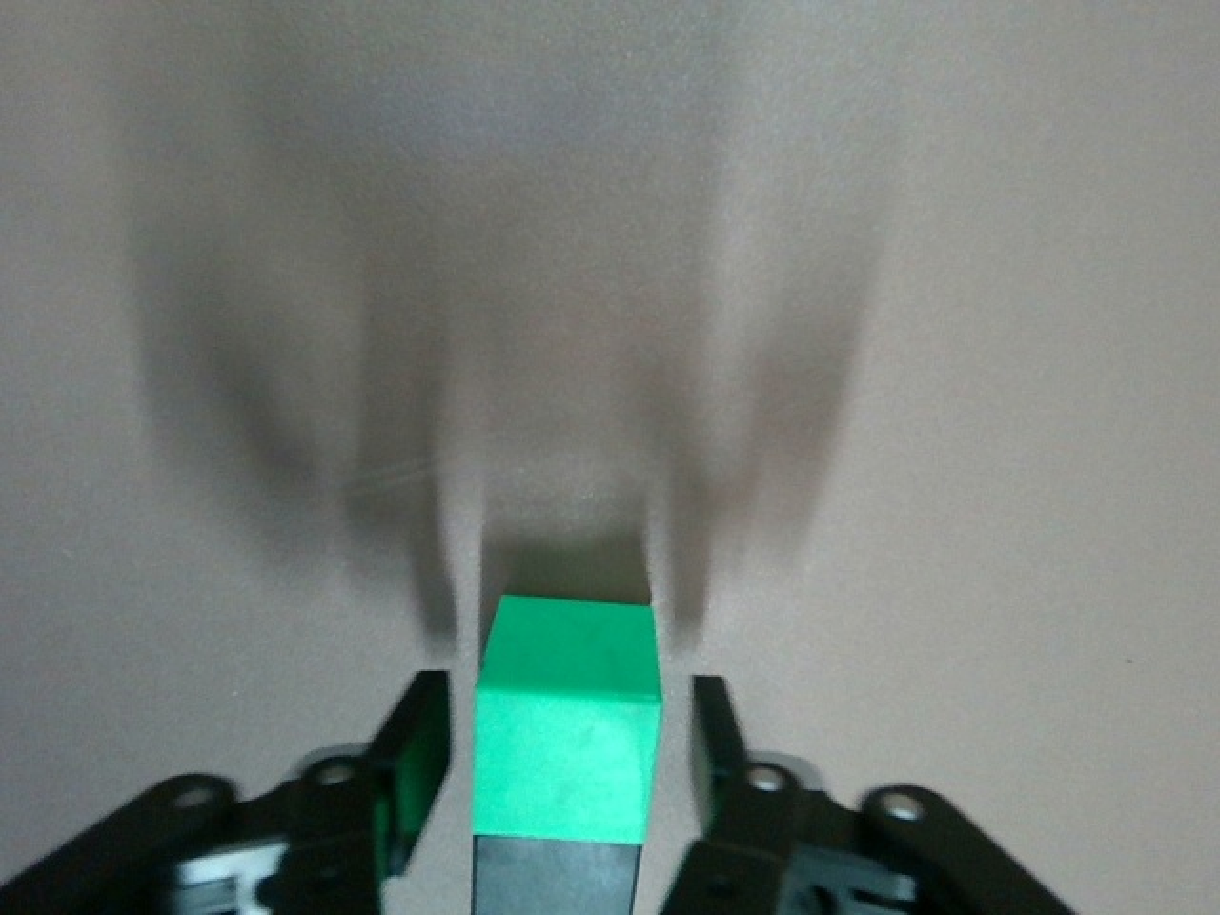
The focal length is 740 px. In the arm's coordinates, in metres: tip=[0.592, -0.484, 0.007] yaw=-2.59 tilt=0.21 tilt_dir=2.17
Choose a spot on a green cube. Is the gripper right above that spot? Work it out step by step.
Green cube: at (565, 732)
Spot straight below the gripper: (569, 745)
Offset right in the picture ≈ 0.002 m
Offset up in the picture ≈ 0.024 m
Picture right, in the arm's axes = (cos(yaw), sin(yaw)) = (cos(-2.59), sin(-2.59)) = (-0.852, -0.524)
Picture up, in the arm's axes = (-sin(yaw), cos(yaw)) = (0.524, -0.852)
Move = offset right * picture right + offset up * picture up = 0.002 * (-0.852, -0.524) + 0.024 * (0.524, -0.852) = (0.011, -0.021) m
Target = tip + move = (0.592, -0.484) + (0.011, -0.021) = (0.603, -0.505) m
Distance to move = sqrt(0.011^2 + (-0.021)^2) = 0.024 m
Lined up (within 0.02 m)? 0.024 >= 0.02, so no
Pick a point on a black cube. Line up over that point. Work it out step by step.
Black cube: at (553, 875)
Spot straight below the gripper: (569, 745)
Offset right in the picture ≈ -0.002 m
Offset up in the picture ≈ -0.011 m
Picture right, in the arm's axes = (cos(yaw), sin(yaw)) = (cos(-2.59), sin(-2.59)) = (-0.852, -0.524)
Picture up, in the arm's axes = (-sin(yaw), cos(yaw)) = (0.524, -0.852)
Move = offset right * picture right + offset up * picture up = -0.002 * (-0.852, -0.524) + (-0.011) * (0.524, -0.852) = (-0.004, 0.010) m
Target = tip + move = (0.592, -0.484) + (-0.004, 0.010) = (0.588, -0.474) m
Distance to move = sqrt((-0.004)^2 + 0.010^2) = 0.011 m
Already lined up (within 0.02 m)? 0.011 < 0.02, so yes
